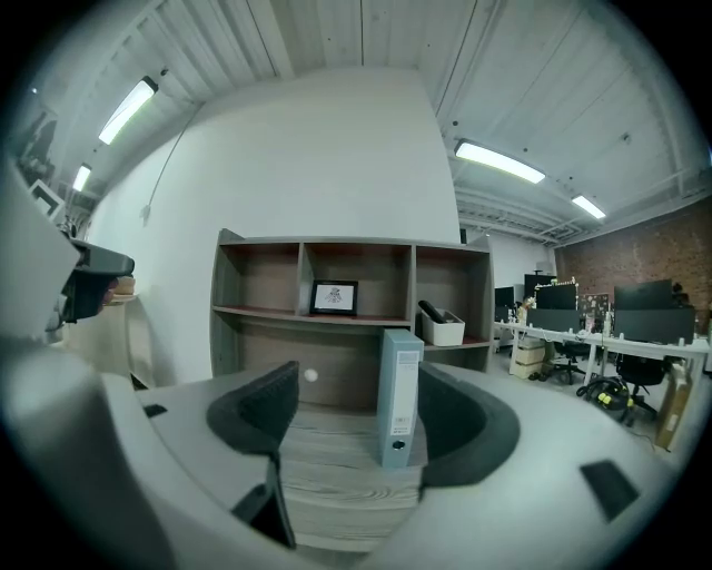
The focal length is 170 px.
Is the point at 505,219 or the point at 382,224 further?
the point at 505,219

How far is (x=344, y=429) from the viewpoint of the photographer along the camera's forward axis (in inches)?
16.05

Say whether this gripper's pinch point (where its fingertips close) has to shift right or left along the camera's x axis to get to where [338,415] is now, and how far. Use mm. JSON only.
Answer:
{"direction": "left", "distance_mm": 50}

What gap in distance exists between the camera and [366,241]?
439 mm

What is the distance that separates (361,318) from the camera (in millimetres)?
456

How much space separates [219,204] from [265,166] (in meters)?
0.278

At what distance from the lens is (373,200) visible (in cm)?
59.6

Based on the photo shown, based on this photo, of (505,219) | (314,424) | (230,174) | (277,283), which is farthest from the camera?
(505,219)

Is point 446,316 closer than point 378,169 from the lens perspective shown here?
Yes

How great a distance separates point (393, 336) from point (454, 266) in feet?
1.257

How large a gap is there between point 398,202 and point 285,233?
0.447 m

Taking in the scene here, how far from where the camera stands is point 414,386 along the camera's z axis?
27.7 cm

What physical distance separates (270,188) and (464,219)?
345.6cm

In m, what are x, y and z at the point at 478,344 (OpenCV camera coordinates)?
(0.352, 0.176, 0.402)

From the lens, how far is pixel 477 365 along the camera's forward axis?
436 mm

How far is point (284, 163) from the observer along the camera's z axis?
2.042 ft

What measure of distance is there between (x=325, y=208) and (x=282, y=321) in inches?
17.37

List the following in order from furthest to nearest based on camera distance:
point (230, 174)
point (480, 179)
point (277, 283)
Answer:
point (480, 179) > point (230, 174) > point (277, 283)

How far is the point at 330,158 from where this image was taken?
2.027 ft

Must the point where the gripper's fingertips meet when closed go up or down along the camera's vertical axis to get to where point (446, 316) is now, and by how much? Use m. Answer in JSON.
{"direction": "down", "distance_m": 0.054}

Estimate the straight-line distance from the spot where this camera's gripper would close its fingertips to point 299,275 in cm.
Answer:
36.6

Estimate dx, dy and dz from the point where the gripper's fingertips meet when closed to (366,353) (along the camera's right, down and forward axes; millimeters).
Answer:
(42, 182, 430)

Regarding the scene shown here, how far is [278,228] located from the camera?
59.5cm

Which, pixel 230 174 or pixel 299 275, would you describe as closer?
pixel 299 275

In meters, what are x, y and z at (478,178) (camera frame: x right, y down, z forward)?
(1.718, -1.463, 1.809)

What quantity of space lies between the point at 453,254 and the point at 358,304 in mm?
341

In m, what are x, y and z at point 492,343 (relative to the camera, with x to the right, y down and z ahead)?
(0.399, 0.177, 0.397)
